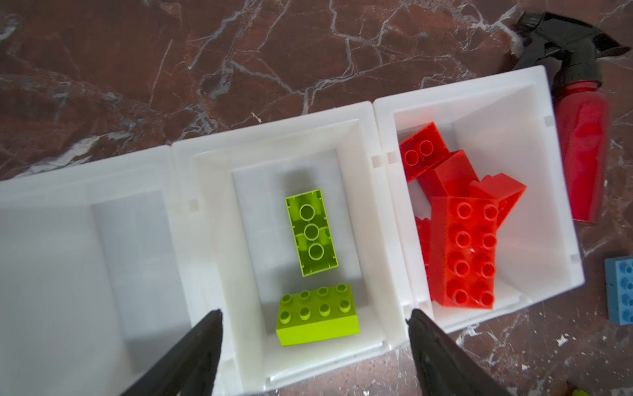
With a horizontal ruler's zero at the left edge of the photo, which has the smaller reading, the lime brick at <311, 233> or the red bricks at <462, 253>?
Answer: The lime brick
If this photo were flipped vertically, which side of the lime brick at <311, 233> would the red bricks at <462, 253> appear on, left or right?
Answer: Right
